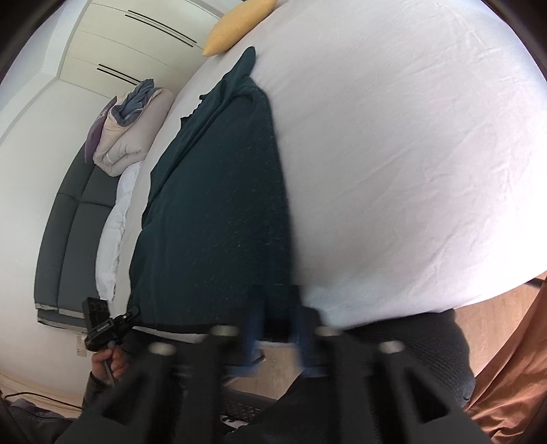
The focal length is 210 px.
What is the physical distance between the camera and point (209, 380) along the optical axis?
0.05 metres

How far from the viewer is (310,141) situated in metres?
0.15

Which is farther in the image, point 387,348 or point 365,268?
point 365,268

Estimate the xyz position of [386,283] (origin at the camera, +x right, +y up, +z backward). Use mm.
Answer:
(53, -23, -88)

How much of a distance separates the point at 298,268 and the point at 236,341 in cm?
6.5

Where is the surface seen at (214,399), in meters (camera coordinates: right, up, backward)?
(-0.015, -0.042, -0.040)

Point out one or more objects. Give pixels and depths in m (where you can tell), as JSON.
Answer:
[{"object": "grey sofa", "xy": [71, 232]}, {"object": "yellow pillow", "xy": [239, 27]}, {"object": "garment", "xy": [222, 212], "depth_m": 0.174}]

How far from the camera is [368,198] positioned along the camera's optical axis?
106 mm

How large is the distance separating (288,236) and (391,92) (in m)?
0.13

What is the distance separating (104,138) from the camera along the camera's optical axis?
3.127 ft

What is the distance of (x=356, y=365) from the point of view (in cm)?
5.2

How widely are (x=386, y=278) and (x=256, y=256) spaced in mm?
77

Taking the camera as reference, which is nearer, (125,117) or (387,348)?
(387,348)

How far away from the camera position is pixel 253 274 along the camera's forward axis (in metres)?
0.13

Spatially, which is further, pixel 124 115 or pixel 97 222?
pixel 97 222

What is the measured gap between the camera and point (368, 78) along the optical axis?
4.80 inches

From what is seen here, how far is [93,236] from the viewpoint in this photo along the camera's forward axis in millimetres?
1100

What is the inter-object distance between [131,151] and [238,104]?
1.27m
